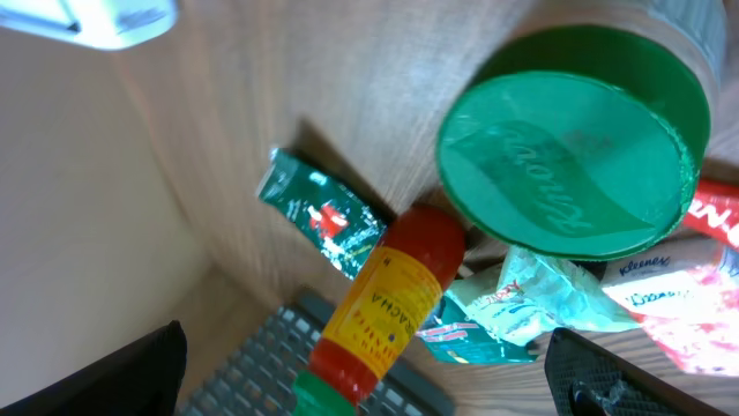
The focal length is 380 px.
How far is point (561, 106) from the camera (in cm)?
8.5
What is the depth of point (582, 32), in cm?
8.9
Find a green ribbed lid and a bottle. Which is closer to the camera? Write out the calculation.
Green ribbed lid: pixel (573, 134), depth ≈ 8.9 cm
Bottle: pixel (401, 283), depth ≈ 23.8 cm
Compare the depths: 8.9 < 23.8
Closer: green ribbed lid
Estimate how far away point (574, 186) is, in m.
0.10
